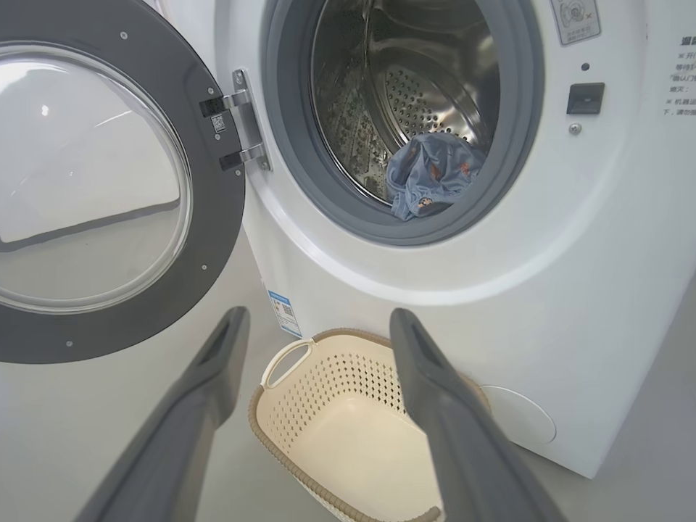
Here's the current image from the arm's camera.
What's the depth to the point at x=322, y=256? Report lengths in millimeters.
approx. 568 millimeters
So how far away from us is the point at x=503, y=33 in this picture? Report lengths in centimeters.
approx. 29.9 centimeters
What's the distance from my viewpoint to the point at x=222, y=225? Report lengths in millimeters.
approx. 516 millimeters
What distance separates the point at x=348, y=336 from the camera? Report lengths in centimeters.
approx. 58.1 centimeters
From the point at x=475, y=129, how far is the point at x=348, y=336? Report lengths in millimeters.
approx. 438 millimeters
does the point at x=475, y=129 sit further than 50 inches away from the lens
no
